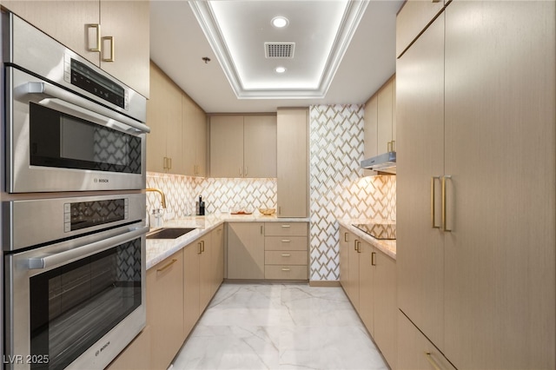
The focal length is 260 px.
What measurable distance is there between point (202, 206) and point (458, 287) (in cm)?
341

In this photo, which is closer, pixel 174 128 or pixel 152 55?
pixel 152 55

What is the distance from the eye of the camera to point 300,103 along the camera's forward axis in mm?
3453

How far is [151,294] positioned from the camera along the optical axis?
1452 millimetres

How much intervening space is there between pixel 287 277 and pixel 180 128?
2.31 m

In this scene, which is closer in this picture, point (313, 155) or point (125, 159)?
point (125, 159)

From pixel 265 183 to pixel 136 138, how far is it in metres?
2.94

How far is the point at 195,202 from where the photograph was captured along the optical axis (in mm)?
3988

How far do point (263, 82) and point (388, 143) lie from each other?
160 cm

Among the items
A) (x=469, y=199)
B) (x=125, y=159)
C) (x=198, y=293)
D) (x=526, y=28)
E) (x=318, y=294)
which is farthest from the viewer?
(x=318, y=294)

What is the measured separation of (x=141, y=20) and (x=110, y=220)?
944 millimetres

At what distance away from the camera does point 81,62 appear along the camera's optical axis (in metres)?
0.90

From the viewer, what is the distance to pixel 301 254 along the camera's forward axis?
354 cm

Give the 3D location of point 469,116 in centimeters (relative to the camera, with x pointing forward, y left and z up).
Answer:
(97, -70, 25)

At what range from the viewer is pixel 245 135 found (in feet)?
12.7

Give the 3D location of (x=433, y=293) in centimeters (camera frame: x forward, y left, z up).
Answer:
(121, -71, -49)

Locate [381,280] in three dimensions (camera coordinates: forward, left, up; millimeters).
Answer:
(1949, -767, -709)

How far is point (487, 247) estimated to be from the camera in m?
0.88

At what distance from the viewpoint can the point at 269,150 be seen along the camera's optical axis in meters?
3.86

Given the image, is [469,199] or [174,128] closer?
[469,199]

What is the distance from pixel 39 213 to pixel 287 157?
3002mm

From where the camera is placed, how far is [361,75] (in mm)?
2527

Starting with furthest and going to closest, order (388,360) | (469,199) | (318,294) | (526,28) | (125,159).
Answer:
(318,294) > (388,360) > (125,159) > (469,199) > (526,28)
